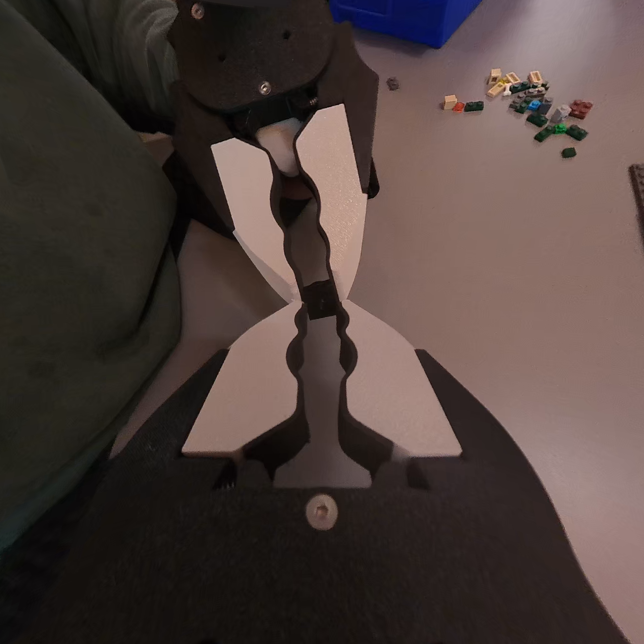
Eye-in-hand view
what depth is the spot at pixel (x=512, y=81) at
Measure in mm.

About 269 mm

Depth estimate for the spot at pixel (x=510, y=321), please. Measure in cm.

About 20.5 cm

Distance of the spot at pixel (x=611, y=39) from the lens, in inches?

About 10.6 in

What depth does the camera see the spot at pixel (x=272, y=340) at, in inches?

About 3.9 in

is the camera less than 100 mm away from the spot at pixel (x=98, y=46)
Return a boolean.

False

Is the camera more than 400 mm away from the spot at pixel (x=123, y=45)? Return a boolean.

False

